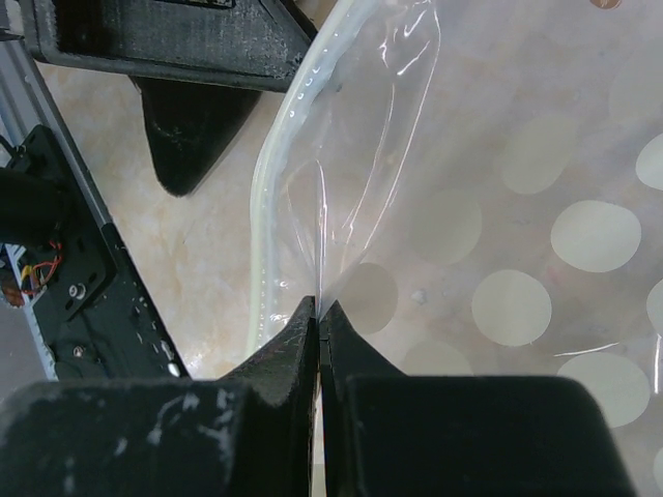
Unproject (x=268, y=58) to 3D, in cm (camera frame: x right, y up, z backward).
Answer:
(-2.0, 6.0, -12.6)

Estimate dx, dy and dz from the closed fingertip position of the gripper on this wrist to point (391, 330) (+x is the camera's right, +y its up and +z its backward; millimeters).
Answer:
(37, -24, -80)

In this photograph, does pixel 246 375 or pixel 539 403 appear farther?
pixel 246 375

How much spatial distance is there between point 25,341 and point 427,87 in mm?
409

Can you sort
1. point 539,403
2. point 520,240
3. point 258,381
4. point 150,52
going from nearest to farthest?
point 539,403, point 258,381, point 150,52, point 520,240

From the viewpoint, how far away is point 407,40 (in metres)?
0.25

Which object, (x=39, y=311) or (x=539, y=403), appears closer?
(x=539, y=403)

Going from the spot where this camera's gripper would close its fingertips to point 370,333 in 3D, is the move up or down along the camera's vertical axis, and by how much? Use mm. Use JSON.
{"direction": "down", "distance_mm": 27}

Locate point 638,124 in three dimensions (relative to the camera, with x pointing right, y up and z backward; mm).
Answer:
(145, 60, -189)

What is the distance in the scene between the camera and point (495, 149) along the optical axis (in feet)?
0.71

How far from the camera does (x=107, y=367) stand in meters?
0.32

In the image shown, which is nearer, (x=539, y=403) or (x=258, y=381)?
(x=539, y=403)

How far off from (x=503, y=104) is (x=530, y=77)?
0.02m

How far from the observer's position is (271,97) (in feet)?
0.94

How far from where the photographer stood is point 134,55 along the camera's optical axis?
12.7 cm

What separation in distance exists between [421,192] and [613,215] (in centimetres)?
9.4

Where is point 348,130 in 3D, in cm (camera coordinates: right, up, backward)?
(1.1, 7.7, -25.7)

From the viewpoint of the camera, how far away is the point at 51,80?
420 millimetres

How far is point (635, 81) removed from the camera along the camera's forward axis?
192 millimetres

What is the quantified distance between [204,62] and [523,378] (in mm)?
129

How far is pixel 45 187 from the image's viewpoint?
13.69 inches

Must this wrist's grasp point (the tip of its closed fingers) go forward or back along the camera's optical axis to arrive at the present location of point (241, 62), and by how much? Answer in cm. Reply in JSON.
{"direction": "back", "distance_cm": 2.2}

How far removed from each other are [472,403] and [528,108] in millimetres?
219

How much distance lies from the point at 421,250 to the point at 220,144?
16.4 centimetres

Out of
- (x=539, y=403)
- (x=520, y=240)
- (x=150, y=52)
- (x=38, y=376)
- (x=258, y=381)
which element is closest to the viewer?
(x=539, y=403)

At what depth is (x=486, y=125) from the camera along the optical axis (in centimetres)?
22.0

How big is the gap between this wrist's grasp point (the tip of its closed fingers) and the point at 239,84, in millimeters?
81
